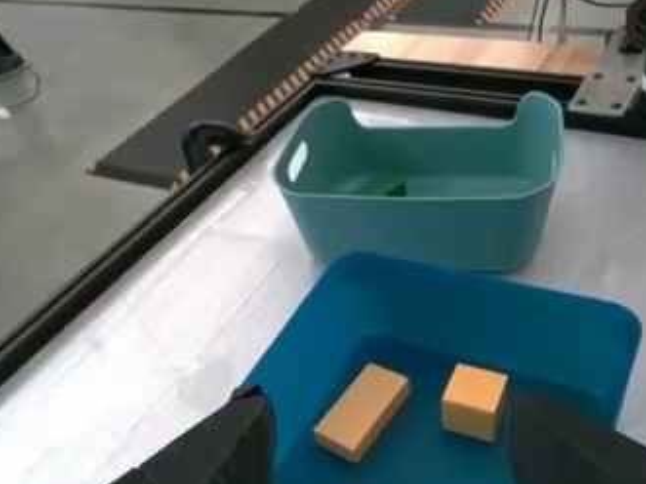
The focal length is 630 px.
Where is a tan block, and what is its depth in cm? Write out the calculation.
Pixel: (475, 393)
Edges: (465, 434), (481, 369)
Size in pixels = √((481 - 465)² + (434 - 369)²) = 67 px
True size ≈ 3.9 cm
Distance = focal length × true size / size in pixels = 630 × 3.9 / 67 = 36.7 cm
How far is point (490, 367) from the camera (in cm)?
41.0
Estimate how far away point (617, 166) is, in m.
0.55
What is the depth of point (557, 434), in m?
0.09
